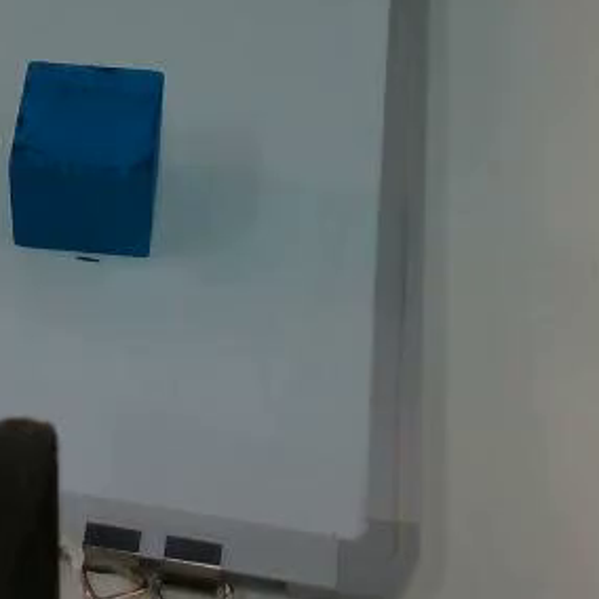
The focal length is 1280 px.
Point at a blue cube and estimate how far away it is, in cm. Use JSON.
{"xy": [89, 159], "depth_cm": 43.1}
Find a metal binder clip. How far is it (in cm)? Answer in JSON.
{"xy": [157, 587], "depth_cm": 38.9}
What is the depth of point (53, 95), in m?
0.449
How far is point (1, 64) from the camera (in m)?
0.533
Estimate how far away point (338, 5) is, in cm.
55.3
